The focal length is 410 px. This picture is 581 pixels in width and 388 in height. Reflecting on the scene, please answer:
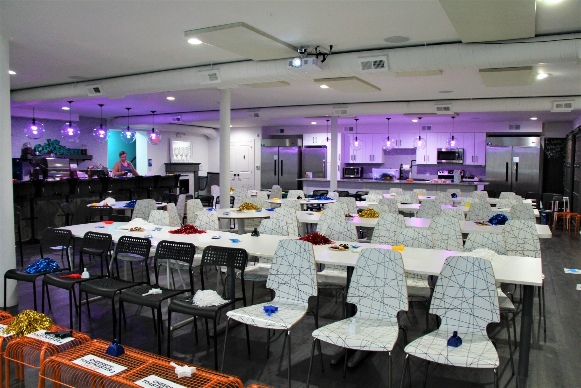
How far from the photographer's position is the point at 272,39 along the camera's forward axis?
4.97m

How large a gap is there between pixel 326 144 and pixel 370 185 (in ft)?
9.52

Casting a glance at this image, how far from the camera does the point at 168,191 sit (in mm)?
12883

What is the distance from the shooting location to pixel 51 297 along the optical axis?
4.88 m

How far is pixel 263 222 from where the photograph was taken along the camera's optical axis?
5199mm

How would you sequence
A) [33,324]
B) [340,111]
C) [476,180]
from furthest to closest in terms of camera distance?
[476,180] > [340,111] > [33,324]

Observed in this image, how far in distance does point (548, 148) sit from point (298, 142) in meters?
8.19

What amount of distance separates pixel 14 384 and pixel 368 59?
200 inches

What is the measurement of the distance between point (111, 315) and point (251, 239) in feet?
5.62

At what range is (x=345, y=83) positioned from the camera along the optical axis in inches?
282

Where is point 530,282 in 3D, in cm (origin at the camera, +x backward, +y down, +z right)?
(-276, 60, 162)

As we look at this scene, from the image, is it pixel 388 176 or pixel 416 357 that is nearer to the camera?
pixel 416 357

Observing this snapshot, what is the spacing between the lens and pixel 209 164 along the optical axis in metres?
17.8

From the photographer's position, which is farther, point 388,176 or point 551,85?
point 388,176

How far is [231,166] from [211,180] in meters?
1.54

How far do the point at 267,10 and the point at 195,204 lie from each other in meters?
4.19

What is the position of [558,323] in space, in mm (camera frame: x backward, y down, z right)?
(-4223, 1334, 2768)

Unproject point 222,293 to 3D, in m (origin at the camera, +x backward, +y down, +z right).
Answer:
(-4.51, 1.09, -0.75)

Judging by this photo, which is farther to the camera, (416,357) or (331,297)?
(331,297)

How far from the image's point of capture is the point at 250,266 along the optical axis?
180 inches

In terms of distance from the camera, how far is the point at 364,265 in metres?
3.14

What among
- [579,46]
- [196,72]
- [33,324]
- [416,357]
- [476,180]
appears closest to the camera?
[33,324]

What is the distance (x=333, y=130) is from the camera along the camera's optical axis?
1162 centimetres
